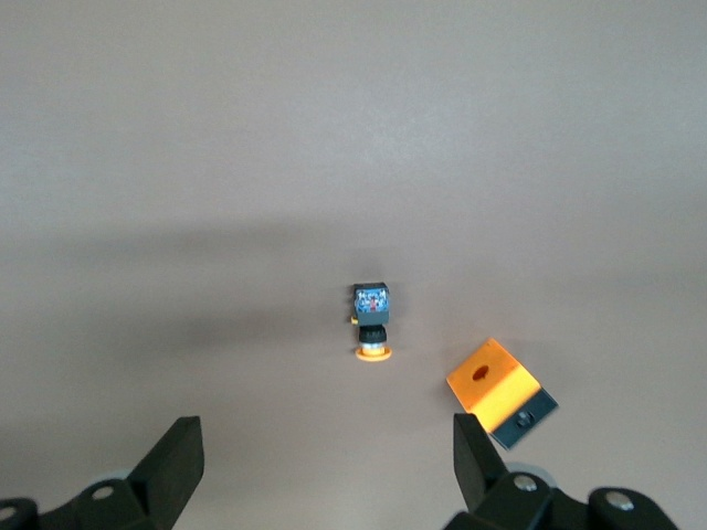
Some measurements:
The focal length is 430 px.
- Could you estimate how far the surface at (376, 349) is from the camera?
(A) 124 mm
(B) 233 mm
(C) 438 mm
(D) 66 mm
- C
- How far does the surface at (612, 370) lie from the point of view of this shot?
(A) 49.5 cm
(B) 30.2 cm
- A
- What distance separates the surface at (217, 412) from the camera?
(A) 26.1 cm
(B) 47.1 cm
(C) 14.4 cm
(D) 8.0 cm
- B
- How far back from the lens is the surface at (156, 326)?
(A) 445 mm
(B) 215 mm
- A
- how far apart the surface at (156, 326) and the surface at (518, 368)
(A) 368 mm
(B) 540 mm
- A
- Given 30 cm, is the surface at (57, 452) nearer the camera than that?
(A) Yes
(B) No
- B
